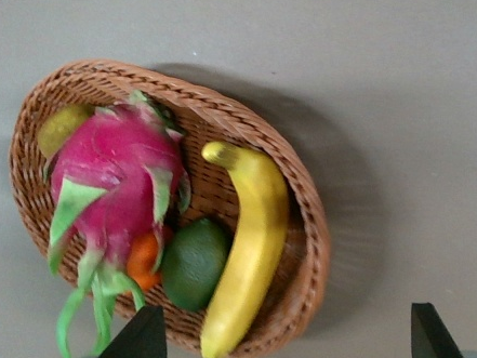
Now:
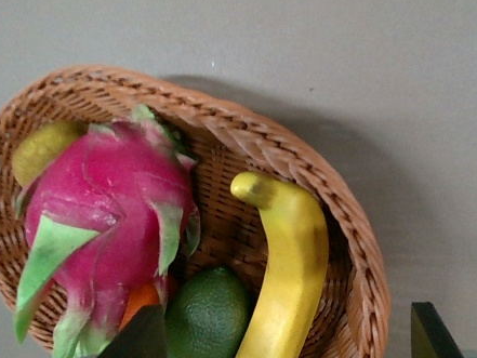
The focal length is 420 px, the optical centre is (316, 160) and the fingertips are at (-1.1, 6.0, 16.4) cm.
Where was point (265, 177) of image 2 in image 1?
[230, 145]
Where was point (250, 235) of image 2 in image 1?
[230, 193]
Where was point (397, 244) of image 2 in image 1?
[346, 198]
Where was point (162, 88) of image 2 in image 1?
[151, 77]
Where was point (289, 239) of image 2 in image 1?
[253, 193]
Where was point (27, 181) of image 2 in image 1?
[50, 153]
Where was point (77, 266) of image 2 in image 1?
[92, 216]
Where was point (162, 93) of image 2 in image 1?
[151, 81]
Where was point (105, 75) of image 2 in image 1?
[106, 67]
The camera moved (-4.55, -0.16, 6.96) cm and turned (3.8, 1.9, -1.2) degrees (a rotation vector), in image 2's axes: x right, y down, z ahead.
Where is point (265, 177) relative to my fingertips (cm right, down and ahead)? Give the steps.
In image 1: (230, 145)
Lens distortion: small
Without the rotation = (230, 145) rotated by (-3.8, -1.9, 1.2) degrees = (215, 171)
Parallax in x = 215 - 265 = -50 px
Pixels from centre = 215 - 316 = -101 px
Depth = (focal length · move right - pixels from centre · move ahead) / parallax = (420 · (-4.55) - (-101) · 6.96) / (-50) = (-1911 - (-702.96)) / (-50) = -1208.04 / (-50) = 24.2 cm
Right of the camera = (x - centre x) · depth / focal length = (265 - 316) · 24.2 / 420 = -2.9 cm
Down from the camera = (y - centre y) · depth / focal length = (177 - 160) · 24.2 / 420 = 1.0 cm
Offset = (right, down, depth) - fingertips = (-2.9, 1.0, 24.2) - (-1.1, 6.0, 16.4) = (-1.8, -5.0, 7.8) cm
Between the fingers? no
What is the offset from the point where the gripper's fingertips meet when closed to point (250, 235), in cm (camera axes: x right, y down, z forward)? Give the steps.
In image 1: (230, 193)
Lens distortion: small
Without the rotation = (230, 193) rotated by (-3.8, -1.9, 1.2) degrees = (214, 220)
Parallax in x = 214 - 250 = -36 px
Pixels from centre = 214 - 316 = -102 px
Depth = (focal length · move right - pixels from centre · move ahead) / parallax = (420 · (-4.55) - (-102) · 6.96) / (-36) = (-1911 - (-709.92)) / (-36) = -1201.08 / (-36) = 33.4 cm
Right of the camera = (x - centre x) · depth / focal length = (250 - 316) · 33.4 / 420 = -5.2 cm
Down from the camera = (y - centre y) · depth / focal length = (235 - 160) · 33.4 / 420 = 6.0 cm
Offset = (right, down, depth) - fingertips = (-5.2, 6.0, 33.4) - (-1.1, 6.0, 16.4) = (-4.1, 0.0, 17.0) cm
Between the fingers? no
